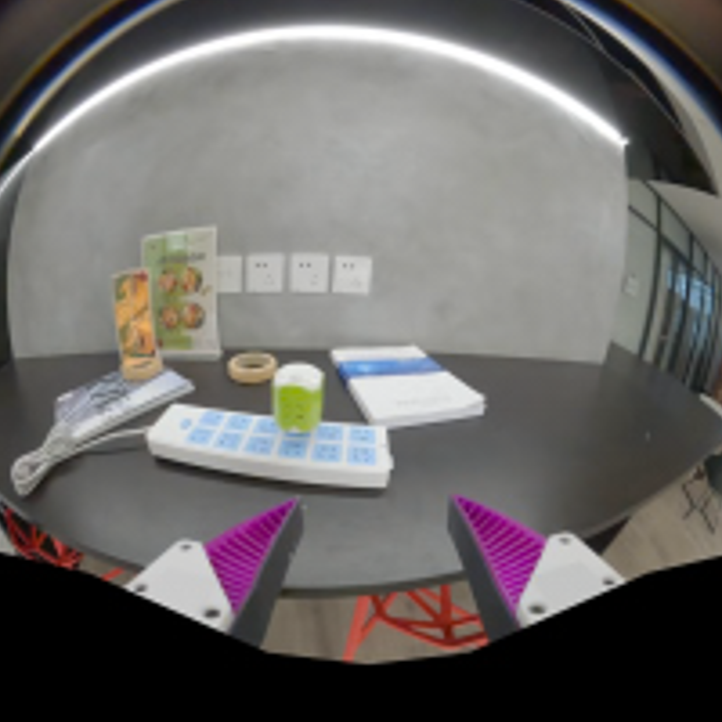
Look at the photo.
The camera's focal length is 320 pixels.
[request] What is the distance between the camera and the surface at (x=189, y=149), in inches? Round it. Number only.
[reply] 21
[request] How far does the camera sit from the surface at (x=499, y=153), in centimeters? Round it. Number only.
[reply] 63
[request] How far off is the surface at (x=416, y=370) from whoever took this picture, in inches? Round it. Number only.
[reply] 25
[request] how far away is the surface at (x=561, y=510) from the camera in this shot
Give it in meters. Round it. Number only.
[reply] 0.31
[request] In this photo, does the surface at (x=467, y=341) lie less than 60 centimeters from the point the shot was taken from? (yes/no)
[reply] no
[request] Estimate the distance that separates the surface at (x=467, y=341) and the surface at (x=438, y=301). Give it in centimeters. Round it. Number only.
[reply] 14
